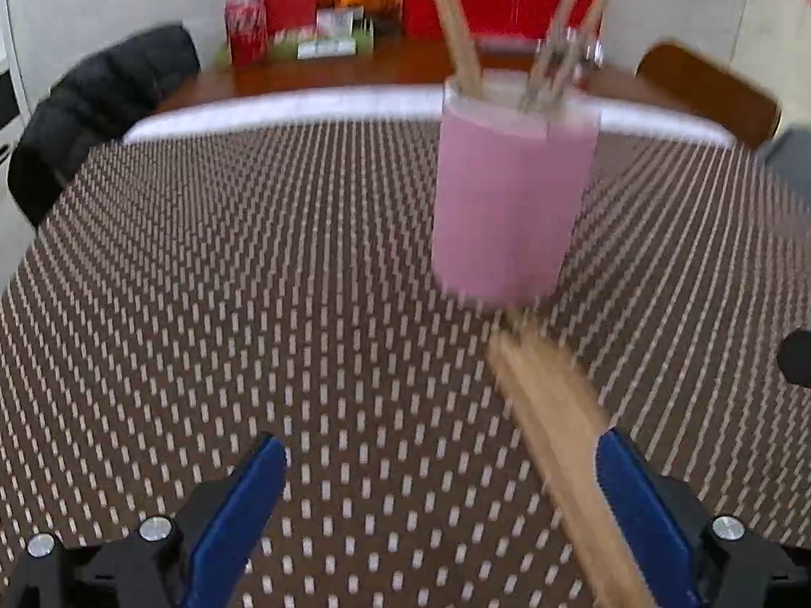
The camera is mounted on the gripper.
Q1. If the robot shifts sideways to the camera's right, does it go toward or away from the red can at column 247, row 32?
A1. away from

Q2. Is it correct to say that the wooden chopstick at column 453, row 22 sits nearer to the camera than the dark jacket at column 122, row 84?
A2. yes

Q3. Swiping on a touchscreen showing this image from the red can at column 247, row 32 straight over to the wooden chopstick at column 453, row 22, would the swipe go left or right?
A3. right

